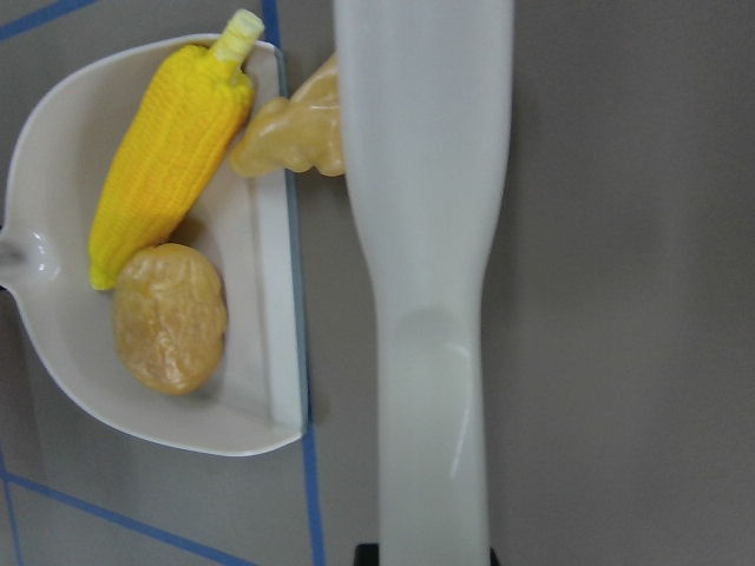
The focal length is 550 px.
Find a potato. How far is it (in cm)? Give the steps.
Location: (169, 305)
Endpoints: (170, 243), (170, 394)
Size in the image = 394 − 243 = 151 px
Real size ≈ 9.2 cm
Distance from the camera = focal length × real size / size in the image = 550 × 9.2 / 151 = 33.5 cm
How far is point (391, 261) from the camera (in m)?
0.131
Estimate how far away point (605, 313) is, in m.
0.234
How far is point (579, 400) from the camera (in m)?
0.246
